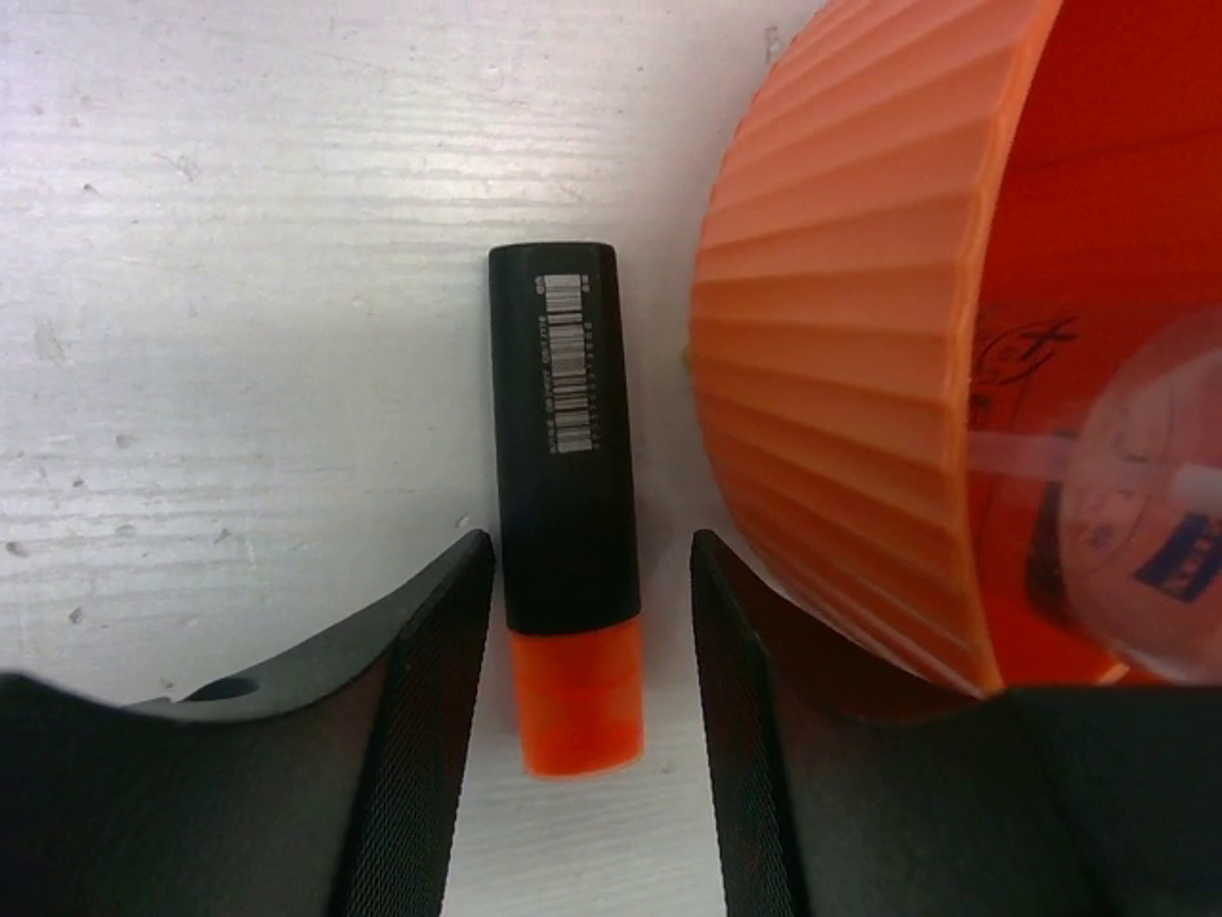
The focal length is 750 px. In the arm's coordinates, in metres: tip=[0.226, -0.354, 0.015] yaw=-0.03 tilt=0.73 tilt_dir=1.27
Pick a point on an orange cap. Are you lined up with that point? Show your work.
Orange cap: at (579, 679)
Spot straight below the gripper: (582, 587)
Error right in the image ≈ -0.003 m
Error up in the image ≈ -0.015 m
Image right, in the arm's axes = (cos(yaw), sin(yaw)) = (cos(-0.03), sin(-0.03)) = (1.000, -0.030)
Image up, in the arm's axes = (-sin(yaw), cos(yaw)) = (0.030, 1.000)
Move = error right × image right + error up × image up = -0.003 × (1.000, -0.030) + (-0.015) × (0.030, 1.000) = (-0.003, -0.015) m
Target = tip + move = (0.226, -0.354) + (-0.003, -0.015) = (0.223, -0.369) m
Distance to move = √((-0.003)² + (-0.015)²) = 0.015 m
Lined up (within 0.02 m)? 0.015 < 0.02, so yes
